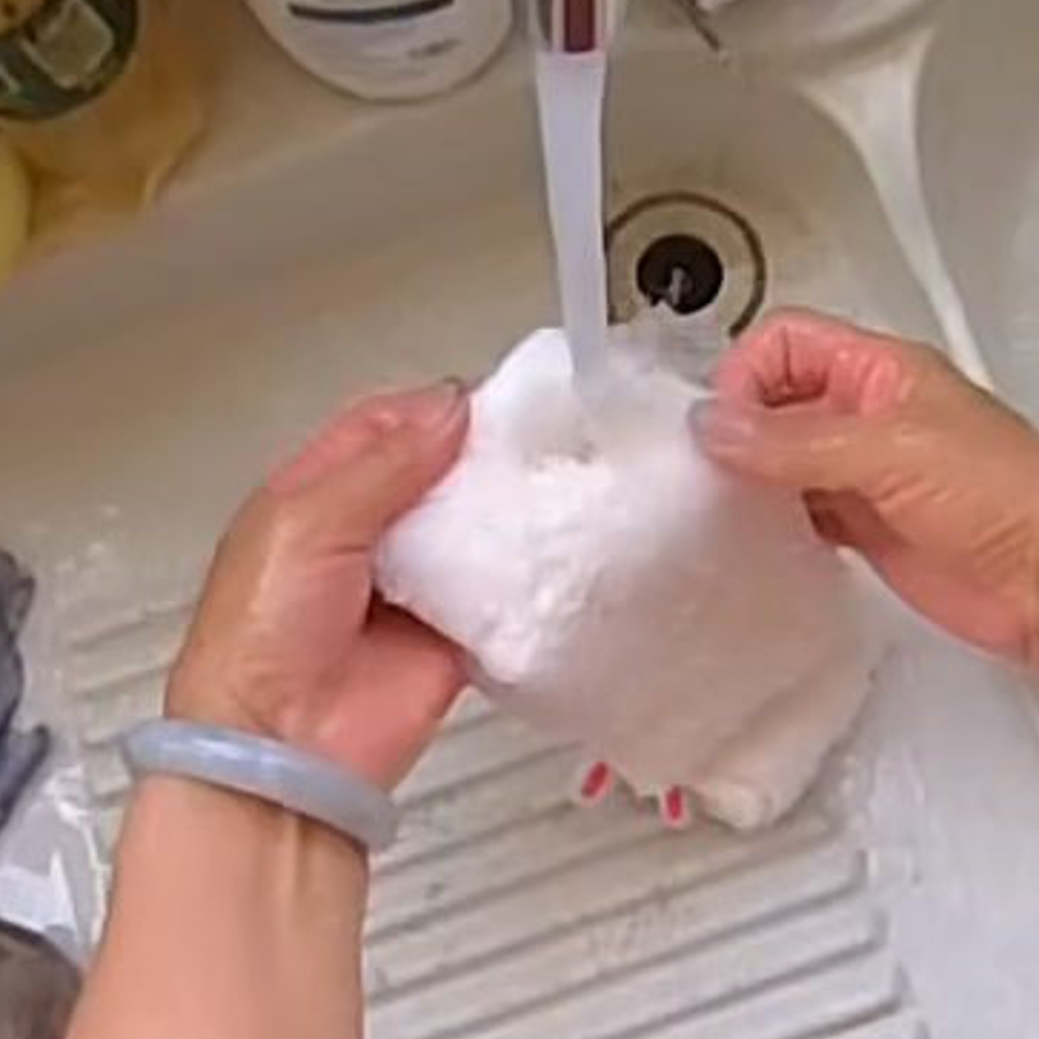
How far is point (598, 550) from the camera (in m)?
0.518
